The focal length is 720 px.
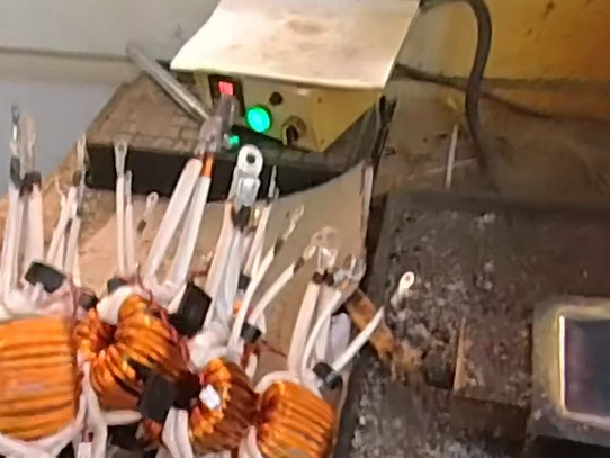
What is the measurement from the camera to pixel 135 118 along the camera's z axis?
956 mm

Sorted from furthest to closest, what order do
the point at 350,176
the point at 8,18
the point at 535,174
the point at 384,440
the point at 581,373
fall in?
the point at 8,18 > the point at 535,174 > the point at 350,176 > the point at 384,440 > the point at 581,373

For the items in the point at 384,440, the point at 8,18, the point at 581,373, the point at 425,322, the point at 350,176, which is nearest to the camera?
the point at 581,373

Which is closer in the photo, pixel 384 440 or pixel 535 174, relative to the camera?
pixel 384 440

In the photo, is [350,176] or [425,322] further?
[350,176]

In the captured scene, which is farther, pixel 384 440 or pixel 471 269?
pixel 471 269

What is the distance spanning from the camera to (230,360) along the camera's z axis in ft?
1.851

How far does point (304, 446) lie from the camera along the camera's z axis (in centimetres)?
56.4

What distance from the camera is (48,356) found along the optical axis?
47.0 centimetres

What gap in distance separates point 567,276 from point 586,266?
0.080 ft

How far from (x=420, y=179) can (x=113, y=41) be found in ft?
1.913

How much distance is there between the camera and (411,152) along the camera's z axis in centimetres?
93.2

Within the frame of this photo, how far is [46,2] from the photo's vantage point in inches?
44.29

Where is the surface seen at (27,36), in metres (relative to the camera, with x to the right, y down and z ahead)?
(-0.445, -0.309, 1.141)

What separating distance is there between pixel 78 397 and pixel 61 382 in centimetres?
1.7

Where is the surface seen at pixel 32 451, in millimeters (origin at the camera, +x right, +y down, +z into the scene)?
(-178, 146, 459)

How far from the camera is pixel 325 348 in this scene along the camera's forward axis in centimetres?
65.4

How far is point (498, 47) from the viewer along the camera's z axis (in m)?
0.953

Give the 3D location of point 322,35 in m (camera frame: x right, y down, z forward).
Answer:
(0.021, -0.234, 0.877)

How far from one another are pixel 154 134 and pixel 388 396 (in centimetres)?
46.7

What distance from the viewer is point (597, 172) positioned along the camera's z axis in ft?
2.849

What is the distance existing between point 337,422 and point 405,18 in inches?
19.95

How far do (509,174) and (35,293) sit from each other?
1.916ft
